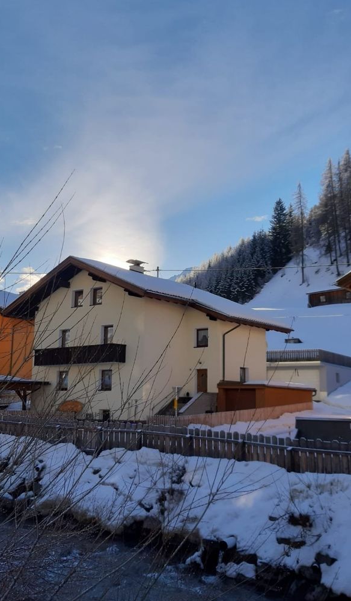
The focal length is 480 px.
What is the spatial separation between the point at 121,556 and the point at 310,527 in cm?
541

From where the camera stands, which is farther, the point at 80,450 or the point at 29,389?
the point at 29,389

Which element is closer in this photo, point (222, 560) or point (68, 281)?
point (222, 560)

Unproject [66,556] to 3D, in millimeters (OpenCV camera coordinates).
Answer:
(-1172, 2742, 5186)

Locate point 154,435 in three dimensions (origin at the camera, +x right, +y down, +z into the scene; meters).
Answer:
(-0.62, 4.02, 14.41)

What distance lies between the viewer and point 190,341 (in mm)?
26957

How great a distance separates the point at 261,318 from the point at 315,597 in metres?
21.1

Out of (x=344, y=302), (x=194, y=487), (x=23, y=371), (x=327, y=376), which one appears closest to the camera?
(x=194, y=487)

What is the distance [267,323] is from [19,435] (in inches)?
1035

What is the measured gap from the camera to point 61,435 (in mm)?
4466

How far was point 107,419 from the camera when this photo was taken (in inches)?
175

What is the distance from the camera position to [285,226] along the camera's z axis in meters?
52.6

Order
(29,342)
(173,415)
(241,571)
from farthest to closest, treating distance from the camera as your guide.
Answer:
1. (173,415)
2. (241,571)
3. (29,342)

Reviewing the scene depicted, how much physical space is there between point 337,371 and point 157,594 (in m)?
34.2

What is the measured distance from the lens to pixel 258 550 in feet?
31.4

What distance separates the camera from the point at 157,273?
6.64 m

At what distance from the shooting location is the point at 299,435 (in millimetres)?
16206

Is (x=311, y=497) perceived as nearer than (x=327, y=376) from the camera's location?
Yes

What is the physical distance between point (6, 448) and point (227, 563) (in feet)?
22.9

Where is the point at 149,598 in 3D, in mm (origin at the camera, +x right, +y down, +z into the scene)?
(-418, 4761, 7734)

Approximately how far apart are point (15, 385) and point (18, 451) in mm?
21673

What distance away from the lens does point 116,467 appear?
12909mm

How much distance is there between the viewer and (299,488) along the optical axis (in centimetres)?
1067
